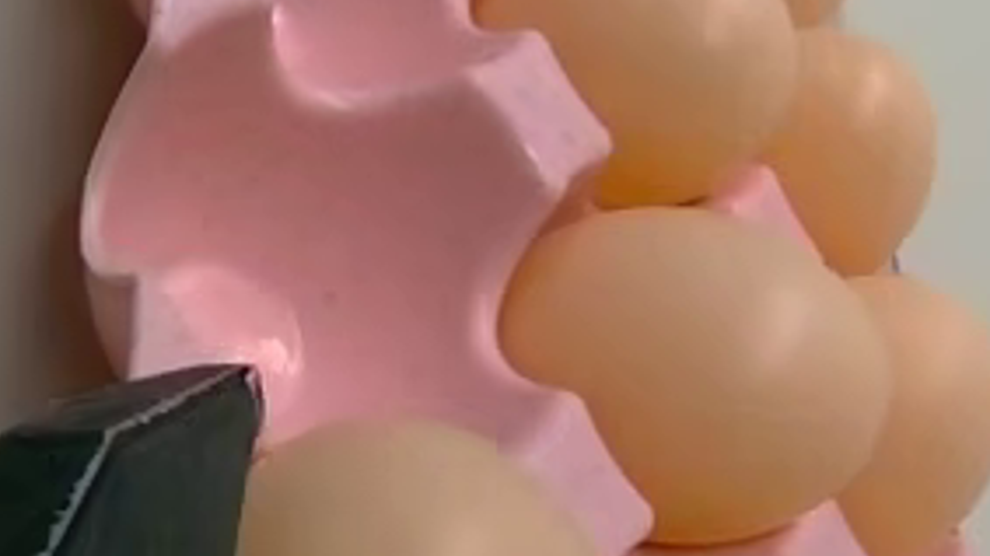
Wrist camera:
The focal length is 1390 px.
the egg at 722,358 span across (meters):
0.039
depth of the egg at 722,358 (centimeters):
14.4
